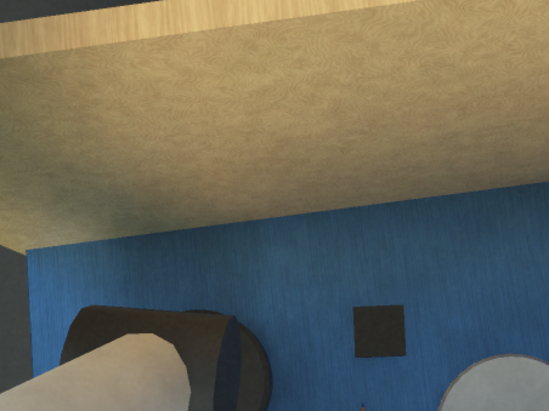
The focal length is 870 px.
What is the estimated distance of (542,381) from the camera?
0.809 m

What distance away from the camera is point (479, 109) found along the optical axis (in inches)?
24.69

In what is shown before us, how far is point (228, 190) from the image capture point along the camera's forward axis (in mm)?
775

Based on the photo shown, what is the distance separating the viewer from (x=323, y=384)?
849mm

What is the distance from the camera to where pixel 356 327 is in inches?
33.43

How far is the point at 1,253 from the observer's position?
1675 mm

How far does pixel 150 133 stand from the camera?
608 mm

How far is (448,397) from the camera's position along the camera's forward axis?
2.681 ft

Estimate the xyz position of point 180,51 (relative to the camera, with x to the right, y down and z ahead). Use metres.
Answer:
(-0.051, -0.084, 0.483)

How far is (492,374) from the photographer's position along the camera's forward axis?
2.679 feet
